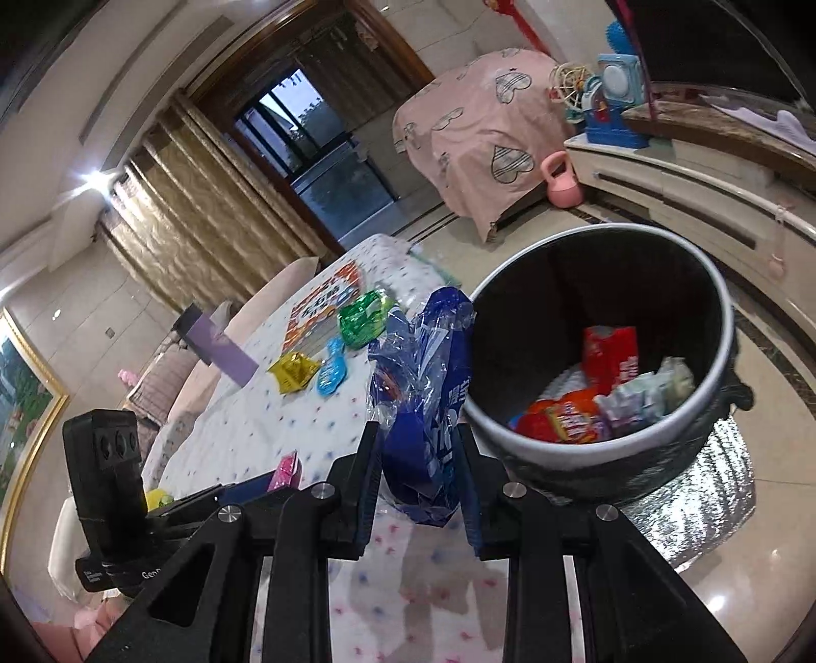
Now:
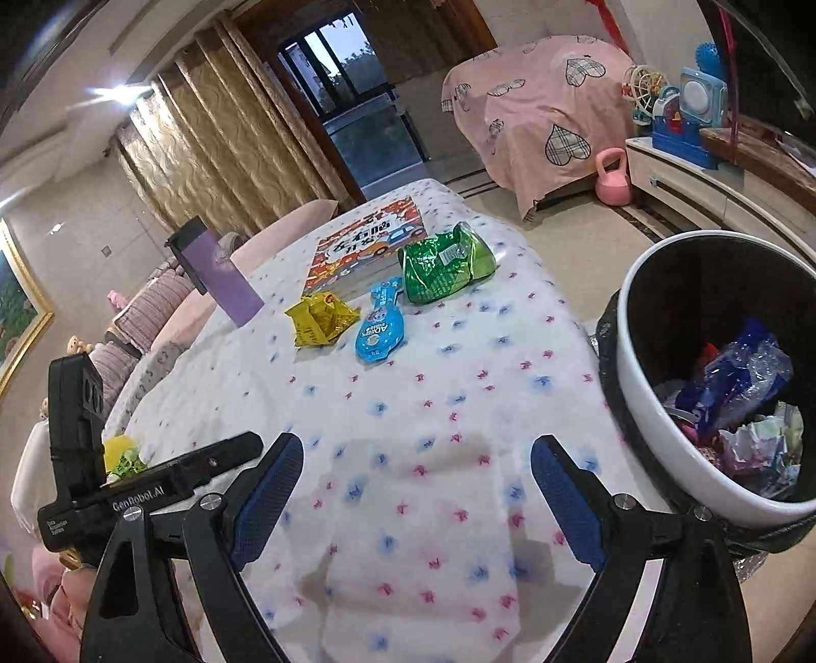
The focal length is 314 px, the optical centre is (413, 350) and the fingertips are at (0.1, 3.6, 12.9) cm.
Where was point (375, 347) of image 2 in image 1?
[329, 384]
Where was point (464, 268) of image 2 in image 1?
[379, 318]
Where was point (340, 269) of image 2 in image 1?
[305, 331]
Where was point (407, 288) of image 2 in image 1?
[344, 340]
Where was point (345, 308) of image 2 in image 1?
[309, 361]
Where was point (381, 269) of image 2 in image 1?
[332, 327]
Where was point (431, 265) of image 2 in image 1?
[359, 319]
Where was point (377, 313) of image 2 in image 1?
[328, 361]
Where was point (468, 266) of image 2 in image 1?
[381, 316]
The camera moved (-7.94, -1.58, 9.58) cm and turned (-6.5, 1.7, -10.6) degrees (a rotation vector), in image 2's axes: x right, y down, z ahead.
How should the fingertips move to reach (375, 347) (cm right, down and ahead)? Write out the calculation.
Same point in image 1: (329, 384)
Lens distortion: too large to triangulate
Depth by eye ≈ 24.9 cm
Right of the camera = (x − centre x) × depth / focal length = (375 − 413) × 24.9 / 314 = -3.0 cm
Down from the camera = (y − centre y) × depth / focal length = (347 − 350) × 24.9 / 314 = -0.2 cm
From the fingertips = (right, down, depth) − fingertips = (-3.0, -0.2, 24.9) − (0.1, 3.6, 12.9) = (-3.1, -3.8, 12.0) cm
Between the fingers? no
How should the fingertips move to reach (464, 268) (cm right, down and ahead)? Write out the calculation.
Same point in image 1: (379, 318)
Lens distortion: small
Without the rotation = (379, 318) rotated by (6.5, -1.7, 10.6) degrees = (379, 275)
Disparity in x = 379 − 464 = -85 px
Pixels from centre = 379 − 413 = -34 px
Depth = (focal length × move right − pixels from centre × move ahead) / disparity = (314 × (-7.94) − (-34) × 9.58) / (-85) = (-2493.16 − (-325.72)) / (-85) = -2167.44 / (-85) = 25.5 cm
Right of the camera ≈ 4.3 cm
Down from the camera ≈ -6.8 cm
From the fingertips = (right, down, depth) − fingertips = (4.3, -6.8, 25.5) − (0.1, 3.6, 12.9) = (4.2, -10.4, 12.6) cm
Between the fingers? no
